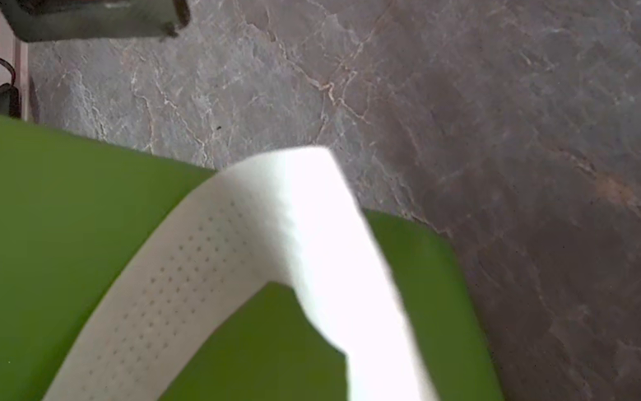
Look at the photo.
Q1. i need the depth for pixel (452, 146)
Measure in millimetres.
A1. 297 mm.

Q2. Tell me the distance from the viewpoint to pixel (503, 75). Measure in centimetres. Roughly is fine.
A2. 30 cm.

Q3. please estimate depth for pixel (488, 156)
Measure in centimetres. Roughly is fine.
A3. 29 cm.

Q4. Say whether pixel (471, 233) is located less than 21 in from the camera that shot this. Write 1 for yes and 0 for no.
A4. 1

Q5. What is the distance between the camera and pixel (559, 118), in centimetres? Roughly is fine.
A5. 28 cm.

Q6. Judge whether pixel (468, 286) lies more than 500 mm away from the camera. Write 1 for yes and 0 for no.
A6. 0

